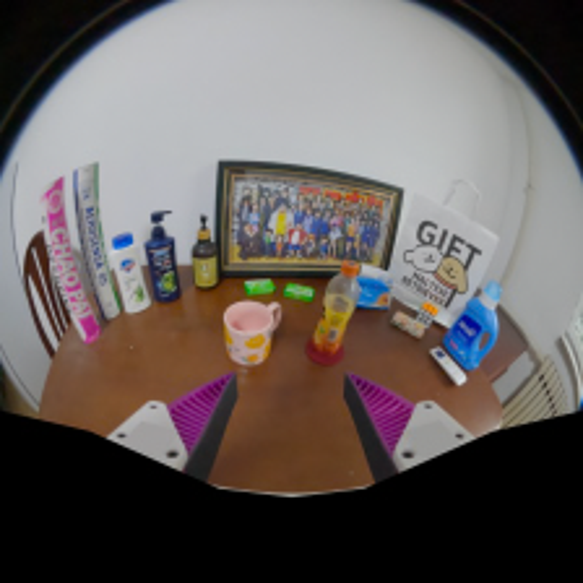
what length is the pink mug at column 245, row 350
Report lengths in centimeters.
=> 12.2
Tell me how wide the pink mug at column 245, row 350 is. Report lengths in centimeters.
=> 8.5
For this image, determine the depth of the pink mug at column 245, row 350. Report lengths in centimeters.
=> 40.8
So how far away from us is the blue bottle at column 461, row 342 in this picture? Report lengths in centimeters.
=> 48.5
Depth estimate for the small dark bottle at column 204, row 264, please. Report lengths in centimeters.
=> 56.7
